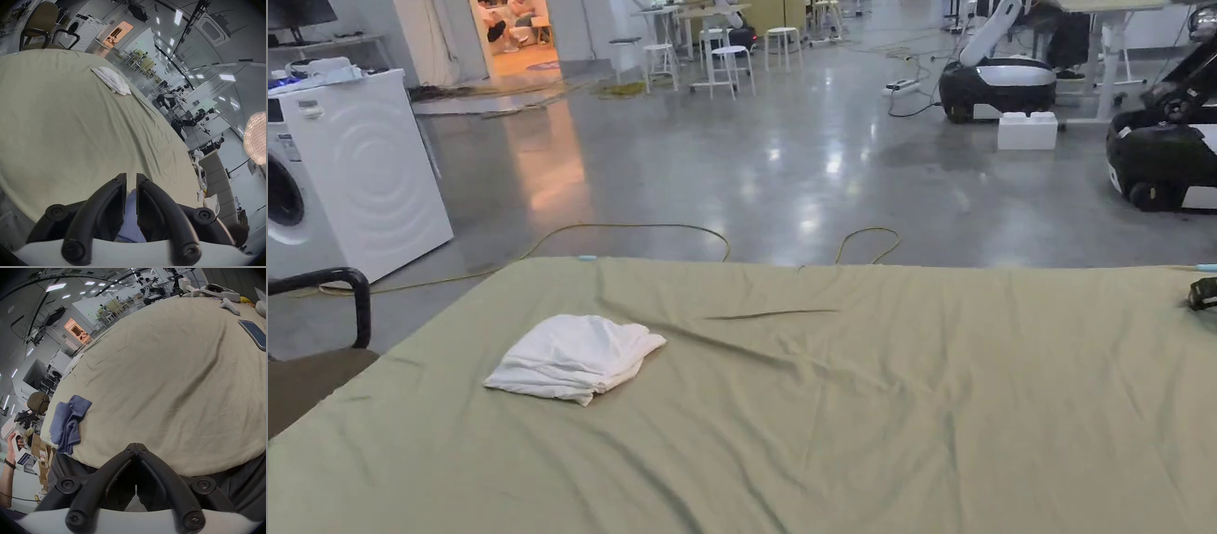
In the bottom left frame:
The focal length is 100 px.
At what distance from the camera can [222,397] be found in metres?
0.104

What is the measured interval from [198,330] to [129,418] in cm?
28.3

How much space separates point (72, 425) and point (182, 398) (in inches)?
11.37

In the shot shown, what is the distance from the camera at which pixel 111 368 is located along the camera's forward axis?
30.0cm

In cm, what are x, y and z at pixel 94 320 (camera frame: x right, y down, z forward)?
(-260.1, -525.3, 475.3)

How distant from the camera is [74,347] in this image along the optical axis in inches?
232.66

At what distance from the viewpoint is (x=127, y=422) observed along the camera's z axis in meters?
0.179

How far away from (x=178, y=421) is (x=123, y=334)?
0.468 metres

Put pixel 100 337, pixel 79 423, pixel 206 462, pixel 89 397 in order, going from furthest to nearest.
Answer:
pixel 100 337 > pixel 89 397 > pixel 79 423 > pixel 206 462

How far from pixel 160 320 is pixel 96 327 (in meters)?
6.958

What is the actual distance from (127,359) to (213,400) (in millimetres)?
243

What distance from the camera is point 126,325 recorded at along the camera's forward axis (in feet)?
1.589

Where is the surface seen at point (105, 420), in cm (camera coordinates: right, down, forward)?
(-6.0, 4.4, 21.1)

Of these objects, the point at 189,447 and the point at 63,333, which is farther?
the point at 63,333

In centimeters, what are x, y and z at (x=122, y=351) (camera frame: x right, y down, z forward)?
(-3.9, -17.6, 31.9)

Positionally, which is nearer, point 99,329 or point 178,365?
point 178,365

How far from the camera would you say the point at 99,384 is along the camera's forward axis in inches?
11.59

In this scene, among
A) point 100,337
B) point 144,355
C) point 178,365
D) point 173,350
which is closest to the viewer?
point 178,365

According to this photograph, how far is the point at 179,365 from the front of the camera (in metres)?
0.169

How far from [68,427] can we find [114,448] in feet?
0.575

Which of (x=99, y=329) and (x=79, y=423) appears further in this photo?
(x=99, y=329)

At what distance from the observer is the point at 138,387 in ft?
0.659

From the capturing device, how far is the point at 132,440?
0.159 metres
